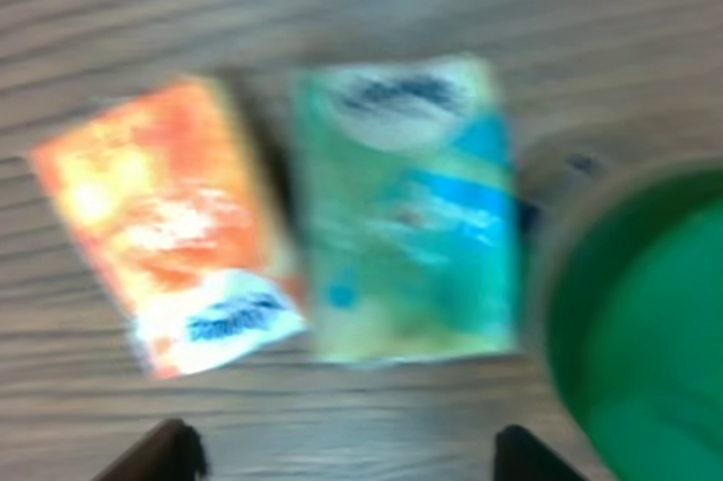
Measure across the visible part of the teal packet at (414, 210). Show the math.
Physical size ≈ 5.3 cm
Endpoints: (304, 219), (513, 202)
Apparent size = √((513 − 304)² + (219 − 202)²) = 210 px
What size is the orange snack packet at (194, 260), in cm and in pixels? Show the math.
Physical size ≈ 7.3 cm
Endpoints: (118, 108), (241, 354)
Apparent size = √((241 − 118)² + (354 − 108)²) = 275 px
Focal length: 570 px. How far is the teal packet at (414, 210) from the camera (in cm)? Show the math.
Distance = focal length × physical size ÷ apparent size = 570 × 5.3 ÷ 210 = 14.4 cm
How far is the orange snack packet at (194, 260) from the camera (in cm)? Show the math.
Distance = focal length × physical size ÷ apparent size = 570 × 7.3 ÷ 275 = 15.1 cm
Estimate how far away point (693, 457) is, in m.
0.09
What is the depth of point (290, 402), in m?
0.20
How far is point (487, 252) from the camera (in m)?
0.14
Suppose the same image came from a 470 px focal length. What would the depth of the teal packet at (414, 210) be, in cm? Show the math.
Distance = focal length × physical size ÷ apparent size = 470 × 5.3 ÷ 210 = 11.9 cm
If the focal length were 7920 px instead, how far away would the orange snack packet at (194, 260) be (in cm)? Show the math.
Distance = focal length × physical size ÷ apparent size = 7920 × 7.3 ÷ 275 = 210.2 cm
